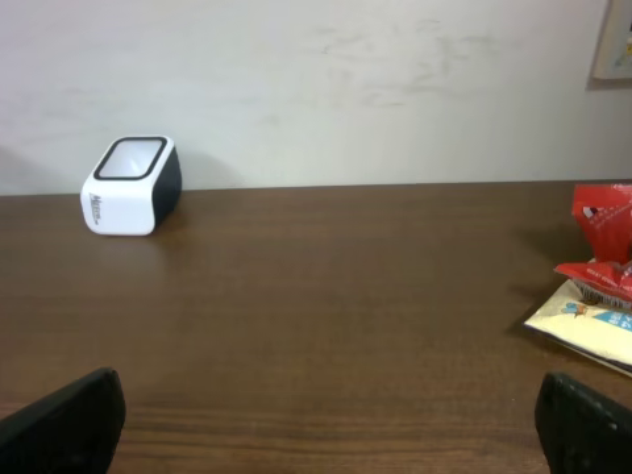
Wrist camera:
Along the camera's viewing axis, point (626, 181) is 608mm out.
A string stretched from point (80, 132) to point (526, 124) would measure 625mm.
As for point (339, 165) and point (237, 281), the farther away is point (339, 165).
